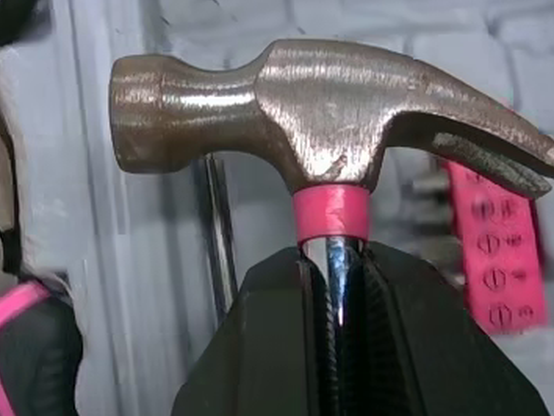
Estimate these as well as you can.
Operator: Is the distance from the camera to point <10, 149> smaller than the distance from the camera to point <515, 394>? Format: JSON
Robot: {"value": false}
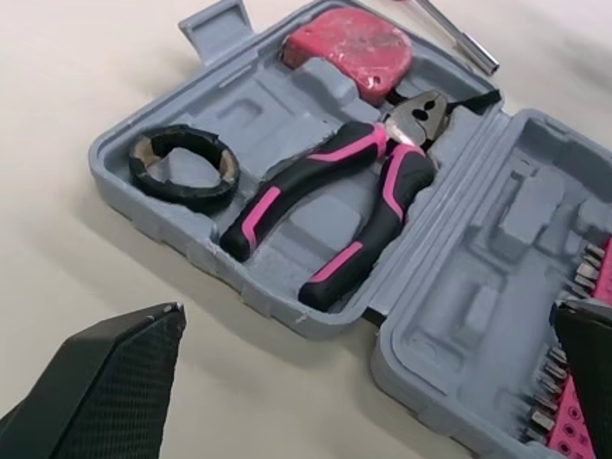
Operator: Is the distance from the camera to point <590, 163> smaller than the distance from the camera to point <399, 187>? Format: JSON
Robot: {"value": false}
